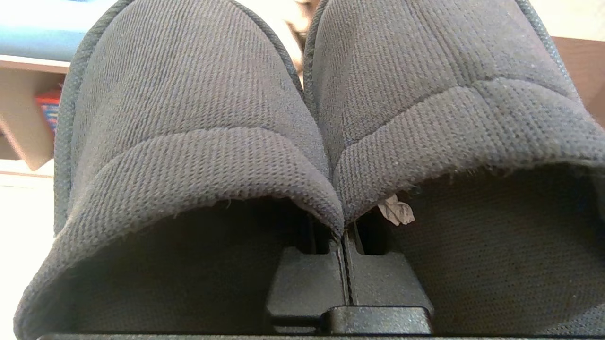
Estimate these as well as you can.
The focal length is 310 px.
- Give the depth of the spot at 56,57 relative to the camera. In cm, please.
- The spot at 56,57 sits about 70.7 cm away.
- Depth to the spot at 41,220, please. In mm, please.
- It's 881 mm away.
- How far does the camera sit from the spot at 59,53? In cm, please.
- Estimated at 70.1 cm.
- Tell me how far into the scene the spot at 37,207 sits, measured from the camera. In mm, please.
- The depth is 913 mm.
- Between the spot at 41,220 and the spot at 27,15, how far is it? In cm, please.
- They're about 55.3 cm apart.
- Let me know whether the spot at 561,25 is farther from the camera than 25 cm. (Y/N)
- Y
